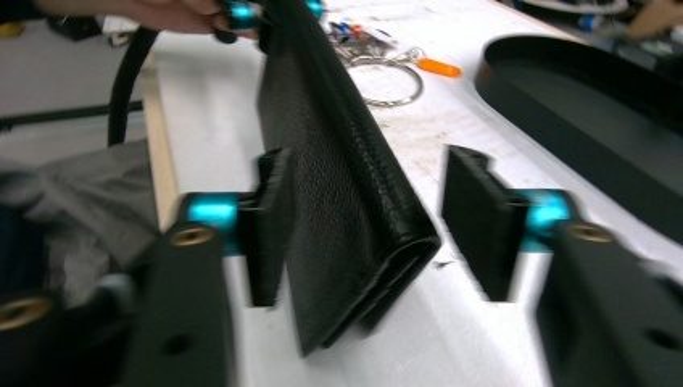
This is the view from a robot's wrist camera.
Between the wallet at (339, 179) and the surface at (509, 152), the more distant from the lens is the surface at (509, 152).
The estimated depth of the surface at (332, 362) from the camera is 6.3 in.
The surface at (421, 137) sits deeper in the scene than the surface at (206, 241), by 8.6 in.
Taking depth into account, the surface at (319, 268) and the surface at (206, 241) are 2.8 in apart.
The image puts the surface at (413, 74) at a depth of 14.3 in.
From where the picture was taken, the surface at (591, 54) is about 14.4 in away.
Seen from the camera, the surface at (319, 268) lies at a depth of 5.3 in.
